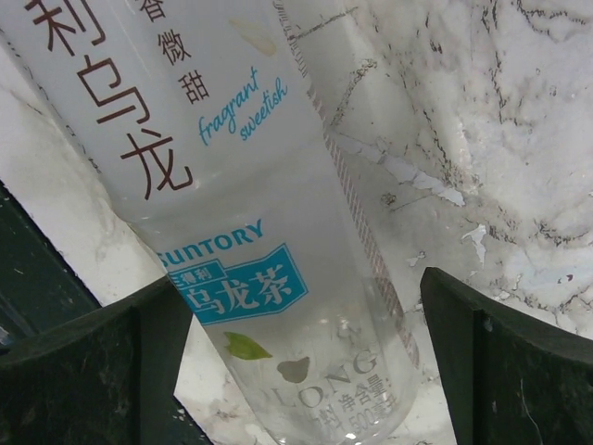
Input: Along the viewing direction, how far away is pixel (62, 178)? Roughly is fine.
Output: 17 centimeters
Input: Can you estimate how far pixel (62, 178) is from pixel (450, 358)? Roughly is fine.
Output: 16 centimeters
Input: How long would a straight line from pixel (152, 277) to pixel (156, 311) be? Roughly is fine.
Output: 8 centimeters
